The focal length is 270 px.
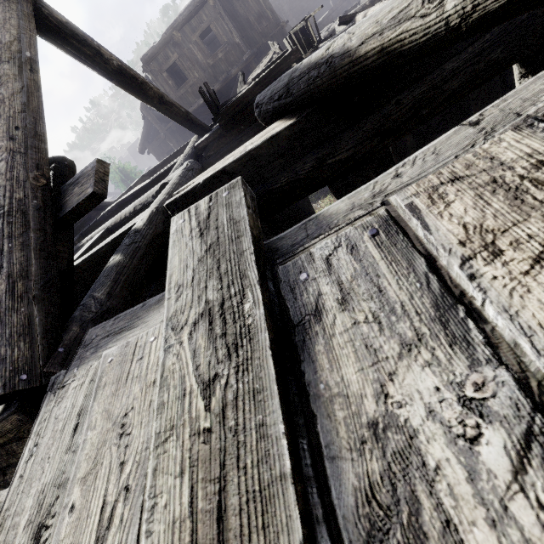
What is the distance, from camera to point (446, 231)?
0.80 metres

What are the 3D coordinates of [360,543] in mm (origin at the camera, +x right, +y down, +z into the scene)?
(176, 539, 540)

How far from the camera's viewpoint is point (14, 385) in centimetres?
158

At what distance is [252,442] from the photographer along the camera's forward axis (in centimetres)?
68

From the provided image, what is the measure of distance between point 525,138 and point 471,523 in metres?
1.02

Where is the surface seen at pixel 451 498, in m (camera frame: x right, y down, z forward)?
(0.34, 0.42, 0.51)

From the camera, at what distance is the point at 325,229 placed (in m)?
1.18

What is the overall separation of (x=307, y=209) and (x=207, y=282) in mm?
10220

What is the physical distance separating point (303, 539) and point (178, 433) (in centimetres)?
44

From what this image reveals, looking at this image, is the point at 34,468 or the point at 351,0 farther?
the point at 351,0

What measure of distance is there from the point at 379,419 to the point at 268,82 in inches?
273

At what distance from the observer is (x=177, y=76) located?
19.6 m

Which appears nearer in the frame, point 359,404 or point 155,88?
point 359,404

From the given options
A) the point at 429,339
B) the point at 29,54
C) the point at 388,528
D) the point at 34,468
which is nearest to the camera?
the point at 388,528

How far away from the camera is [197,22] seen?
1309cm

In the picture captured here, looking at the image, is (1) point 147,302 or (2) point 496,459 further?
(1) point 147,302

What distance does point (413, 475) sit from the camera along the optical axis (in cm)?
55

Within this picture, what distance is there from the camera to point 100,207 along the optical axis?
936cm

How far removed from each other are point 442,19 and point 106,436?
9.14 feet

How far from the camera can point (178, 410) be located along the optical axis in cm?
85

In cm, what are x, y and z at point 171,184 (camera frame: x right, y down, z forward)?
(-161, -140, 434)

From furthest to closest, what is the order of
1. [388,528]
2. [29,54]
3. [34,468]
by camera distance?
1. [29,54]
2. [34,468]
3. [388,528]

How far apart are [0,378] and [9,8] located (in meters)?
4.23
